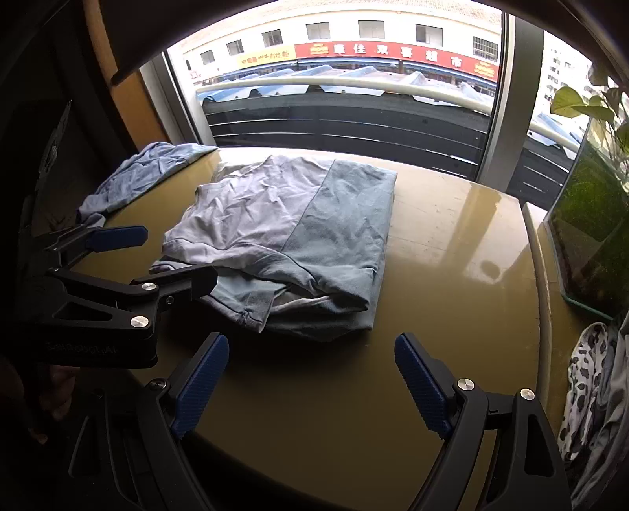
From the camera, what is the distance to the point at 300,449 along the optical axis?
0.132 m

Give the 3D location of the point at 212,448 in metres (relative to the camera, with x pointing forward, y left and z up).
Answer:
(0.134, 0.075, -0.136)

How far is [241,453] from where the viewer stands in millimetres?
132

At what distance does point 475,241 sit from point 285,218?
0.643 ft

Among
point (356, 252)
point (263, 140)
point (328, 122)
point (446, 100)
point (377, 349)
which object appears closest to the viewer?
point (377, 349)

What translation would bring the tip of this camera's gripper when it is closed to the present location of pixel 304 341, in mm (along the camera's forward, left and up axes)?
(50, 6, -19)

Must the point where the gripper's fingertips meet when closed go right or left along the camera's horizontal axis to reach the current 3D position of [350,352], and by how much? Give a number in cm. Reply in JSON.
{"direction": "right", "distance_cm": 2.7}

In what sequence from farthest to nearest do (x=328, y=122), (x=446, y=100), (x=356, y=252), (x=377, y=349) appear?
(x=328, y=122), (x=446, y=100), (x=356, y=252), (x=377, y=349)

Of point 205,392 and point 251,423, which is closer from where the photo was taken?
point 205,392

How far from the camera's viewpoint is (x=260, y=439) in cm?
13.8

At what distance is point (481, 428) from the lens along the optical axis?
0.047 meters

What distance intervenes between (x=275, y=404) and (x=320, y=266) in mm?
110

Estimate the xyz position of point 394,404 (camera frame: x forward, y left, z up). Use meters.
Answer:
(0.142, -0.057, -0.095)

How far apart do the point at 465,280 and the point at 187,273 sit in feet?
0.711

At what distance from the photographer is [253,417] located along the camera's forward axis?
0.149 metres

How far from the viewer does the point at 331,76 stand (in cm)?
44.5

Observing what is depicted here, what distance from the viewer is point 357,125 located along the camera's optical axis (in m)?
0.557

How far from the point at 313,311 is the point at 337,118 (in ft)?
1.930

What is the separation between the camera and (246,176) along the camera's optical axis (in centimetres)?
28.3

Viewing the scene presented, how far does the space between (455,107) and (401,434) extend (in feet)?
1.974

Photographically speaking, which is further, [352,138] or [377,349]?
[352,138]

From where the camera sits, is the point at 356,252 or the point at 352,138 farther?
the point at 352,138

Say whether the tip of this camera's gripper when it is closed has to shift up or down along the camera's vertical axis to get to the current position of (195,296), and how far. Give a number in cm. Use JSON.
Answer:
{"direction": "up", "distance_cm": 2.1}

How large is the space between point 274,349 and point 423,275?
140 mm

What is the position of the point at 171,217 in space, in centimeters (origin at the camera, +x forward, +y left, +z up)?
(30.0, 20.1, 7.2)

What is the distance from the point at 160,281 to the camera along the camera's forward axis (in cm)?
10.1

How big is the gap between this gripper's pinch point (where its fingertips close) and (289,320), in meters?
0.042
